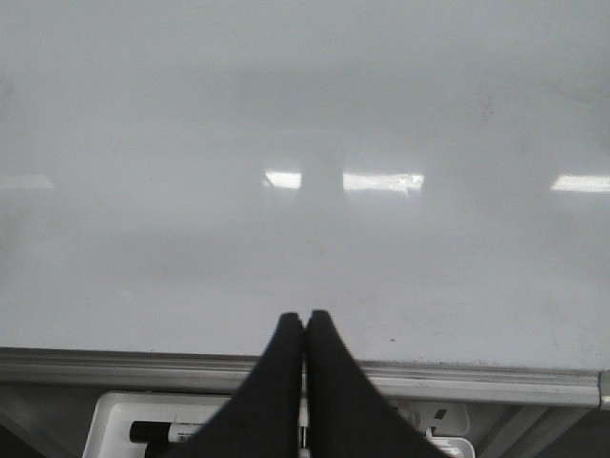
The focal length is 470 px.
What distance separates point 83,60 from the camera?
224 millimetres

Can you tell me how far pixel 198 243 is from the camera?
9.35 inches

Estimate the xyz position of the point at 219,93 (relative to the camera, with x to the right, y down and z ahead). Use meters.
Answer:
(-0.043, -0.060, 0.225)

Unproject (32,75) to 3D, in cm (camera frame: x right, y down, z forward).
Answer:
(-13.2, -6.9, 22.6)

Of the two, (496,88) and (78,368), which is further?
(78,368)

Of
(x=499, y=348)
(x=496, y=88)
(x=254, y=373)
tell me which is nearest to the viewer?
(x=254, y=373)

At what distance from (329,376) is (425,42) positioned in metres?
0.181

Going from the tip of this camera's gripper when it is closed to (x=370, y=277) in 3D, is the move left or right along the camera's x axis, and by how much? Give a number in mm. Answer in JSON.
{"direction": "right", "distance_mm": 31}

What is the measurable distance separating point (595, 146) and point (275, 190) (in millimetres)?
154

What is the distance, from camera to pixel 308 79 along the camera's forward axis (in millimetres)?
222

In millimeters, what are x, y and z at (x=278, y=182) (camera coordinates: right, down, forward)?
(-15, -18, 231)

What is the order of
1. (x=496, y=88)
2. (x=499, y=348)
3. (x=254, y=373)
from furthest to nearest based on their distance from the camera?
(x=499, y=348) → (x=496, y=88) → (x=254, y=373)

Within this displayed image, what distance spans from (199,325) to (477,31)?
0.198 meters

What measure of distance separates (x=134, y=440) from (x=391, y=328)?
253mm

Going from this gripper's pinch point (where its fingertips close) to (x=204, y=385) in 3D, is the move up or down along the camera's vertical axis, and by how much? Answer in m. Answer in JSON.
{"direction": "down", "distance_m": 0.055}

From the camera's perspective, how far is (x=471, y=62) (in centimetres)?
21.9

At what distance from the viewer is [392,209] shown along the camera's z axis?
0.760ft

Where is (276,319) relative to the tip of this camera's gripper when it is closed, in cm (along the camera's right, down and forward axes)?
(-1.7, 2.0, 12.5)

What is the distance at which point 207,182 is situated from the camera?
232 mm

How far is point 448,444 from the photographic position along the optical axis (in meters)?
0.388

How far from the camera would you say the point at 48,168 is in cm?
23.4

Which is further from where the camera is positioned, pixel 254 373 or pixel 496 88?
pixel 496 88

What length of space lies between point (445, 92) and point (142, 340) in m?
0.198

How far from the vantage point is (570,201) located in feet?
0.748

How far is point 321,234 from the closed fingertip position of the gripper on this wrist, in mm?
120

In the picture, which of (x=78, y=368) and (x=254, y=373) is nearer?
(x=254, y=373)

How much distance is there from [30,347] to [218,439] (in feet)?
0.766
